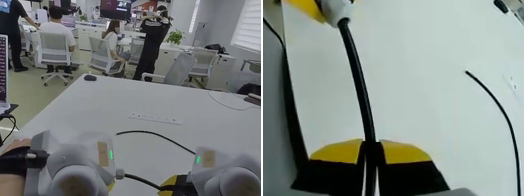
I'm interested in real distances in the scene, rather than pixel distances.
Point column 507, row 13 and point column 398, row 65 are 90.1 centimeters apart.
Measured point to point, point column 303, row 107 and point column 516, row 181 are 46.3 centimeters apart.
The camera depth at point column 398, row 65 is 44.6 centimeters.
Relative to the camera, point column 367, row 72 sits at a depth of 40.3 centimeters.
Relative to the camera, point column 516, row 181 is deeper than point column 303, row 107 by 7.9 centimeters.
